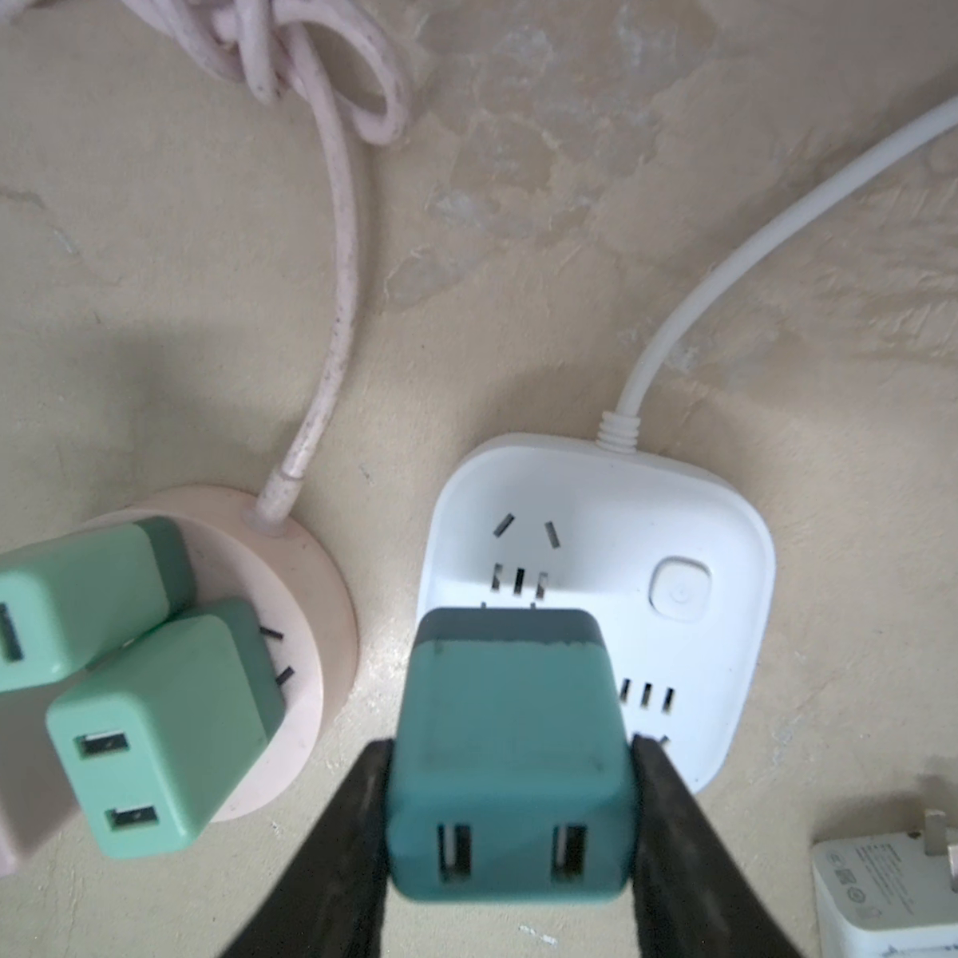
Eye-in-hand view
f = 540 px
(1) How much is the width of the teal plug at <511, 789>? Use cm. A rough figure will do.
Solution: I'd say 4cm.
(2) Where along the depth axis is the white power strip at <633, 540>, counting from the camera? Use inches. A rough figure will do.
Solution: I'd say 6in.
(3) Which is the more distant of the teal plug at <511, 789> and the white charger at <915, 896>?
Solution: It would be the white charger.
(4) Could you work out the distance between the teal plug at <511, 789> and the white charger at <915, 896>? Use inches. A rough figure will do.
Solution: Just about 7in.
